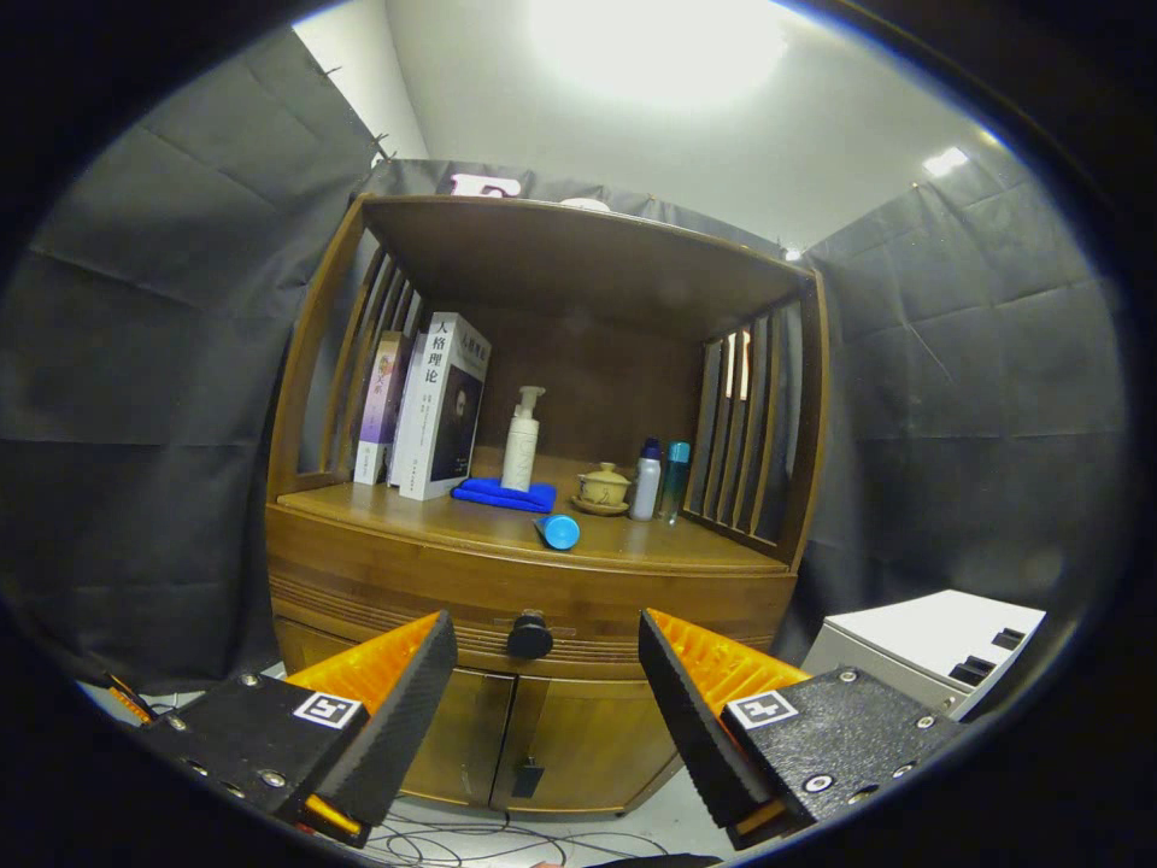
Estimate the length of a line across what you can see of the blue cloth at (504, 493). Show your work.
True span ≈ 13.6 cm
Opposite edges: (456, 488), (554, 499)
Span in pixels = √((554 − 456)² + (499 − 488)²) = 99 px
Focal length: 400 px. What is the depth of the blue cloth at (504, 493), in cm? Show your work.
Depth = focal length × true span / span in pixels = 400 × 13.6 / 99 = 54.9 cm
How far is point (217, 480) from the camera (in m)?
0.707
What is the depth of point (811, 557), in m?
1.053
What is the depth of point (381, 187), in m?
1.117
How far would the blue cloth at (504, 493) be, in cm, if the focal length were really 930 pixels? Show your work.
Depth = focal length × true span / span in pixels = 930 × 13.6 / 99 = 127.8 cm
